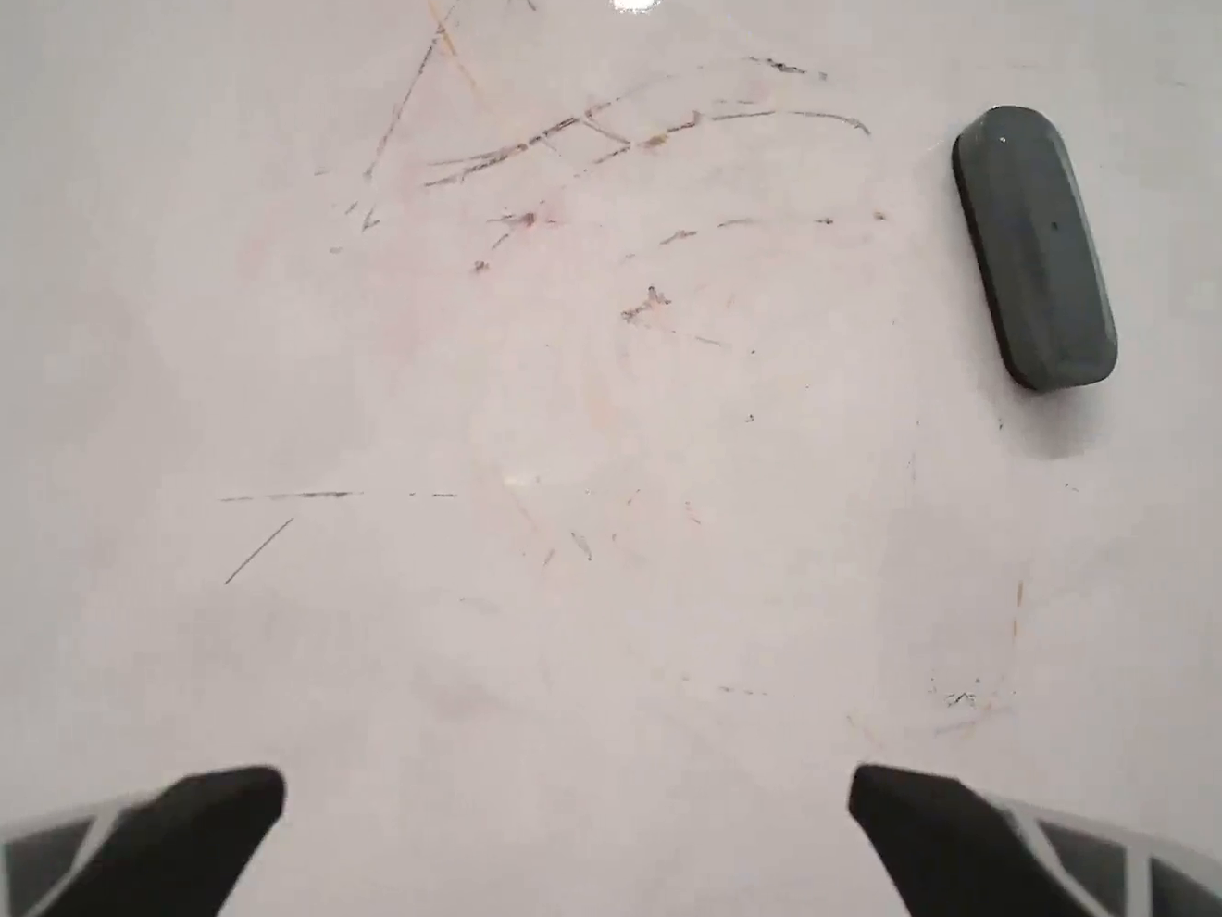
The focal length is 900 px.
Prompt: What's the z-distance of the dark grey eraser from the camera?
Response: It's 14.3 inches away.

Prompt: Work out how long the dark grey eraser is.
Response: 4.9 inches end to end.

